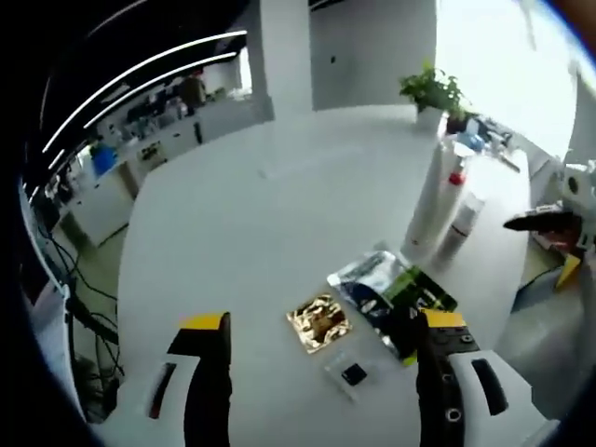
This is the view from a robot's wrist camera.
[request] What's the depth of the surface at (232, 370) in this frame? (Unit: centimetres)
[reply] 17.6
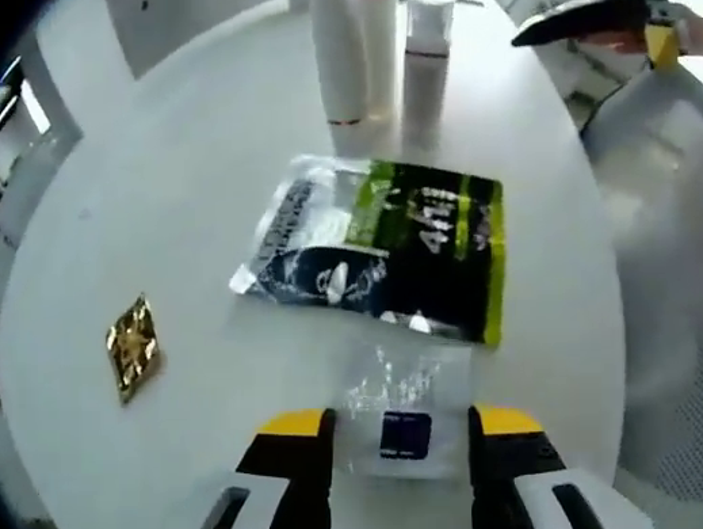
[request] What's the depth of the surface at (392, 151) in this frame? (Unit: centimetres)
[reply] 20.8
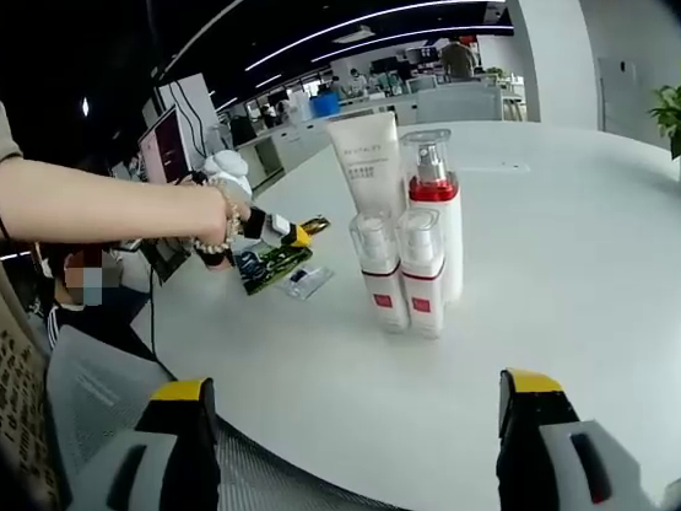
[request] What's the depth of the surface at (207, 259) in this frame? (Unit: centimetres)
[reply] 28.7
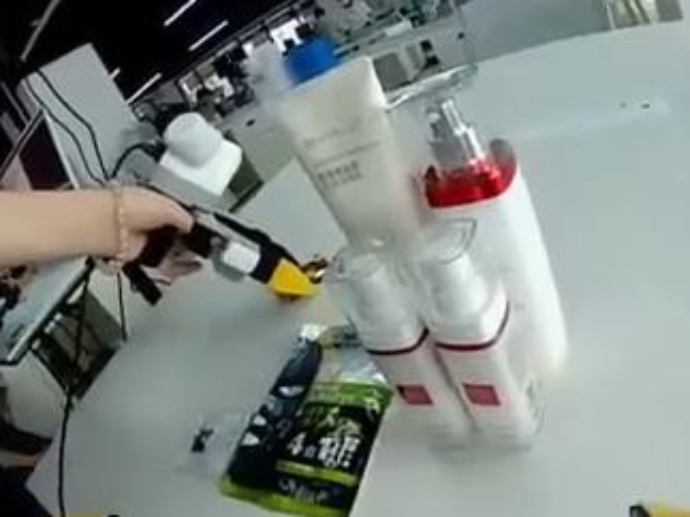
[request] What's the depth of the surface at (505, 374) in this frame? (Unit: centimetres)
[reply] 16.8
